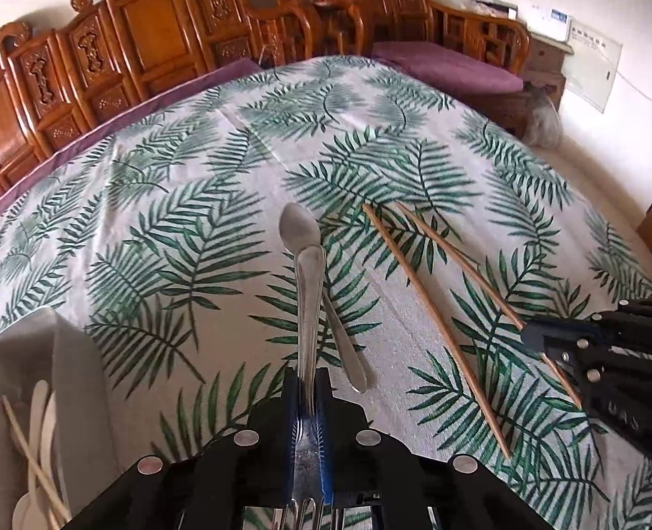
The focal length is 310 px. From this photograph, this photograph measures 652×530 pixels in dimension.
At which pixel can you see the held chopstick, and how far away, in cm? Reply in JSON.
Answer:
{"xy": [483, 282], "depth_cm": 20.1}

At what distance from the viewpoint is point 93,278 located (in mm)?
227

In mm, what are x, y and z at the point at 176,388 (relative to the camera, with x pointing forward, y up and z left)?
(167, -76, 93)

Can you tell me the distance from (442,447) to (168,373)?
172mm

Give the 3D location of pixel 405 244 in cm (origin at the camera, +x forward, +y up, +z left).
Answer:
(22.6, 1.5, -5.9)

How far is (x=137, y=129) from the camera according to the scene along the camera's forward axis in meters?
0.420

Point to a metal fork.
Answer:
(309, 299)

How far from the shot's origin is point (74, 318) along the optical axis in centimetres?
20.2

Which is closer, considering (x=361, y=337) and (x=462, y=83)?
(x=361, y=337)

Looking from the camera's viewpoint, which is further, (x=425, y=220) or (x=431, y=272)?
(x=425, y=220)

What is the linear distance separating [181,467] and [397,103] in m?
0.445

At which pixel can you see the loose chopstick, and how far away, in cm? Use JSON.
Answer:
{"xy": [439, 319], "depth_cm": 18.5}

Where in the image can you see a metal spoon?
(306, 239)

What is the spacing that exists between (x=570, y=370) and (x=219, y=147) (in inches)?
15.14

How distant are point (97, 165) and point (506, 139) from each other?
0.580 metres

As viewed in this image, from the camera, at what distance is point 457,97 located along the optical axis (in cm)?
74.2

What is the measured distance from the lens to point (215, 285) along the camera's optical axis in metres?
0.213

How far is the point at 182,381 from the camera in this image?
0.557 feet

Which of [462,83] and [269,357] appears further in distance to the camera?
[462,83]

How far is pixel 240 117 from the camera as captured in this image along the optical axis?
381 mm

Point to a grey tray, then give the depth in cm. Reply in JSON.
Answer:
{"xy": [78, 359], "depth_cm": 14.5}

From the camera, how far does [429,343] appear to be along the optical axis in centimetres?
17.8
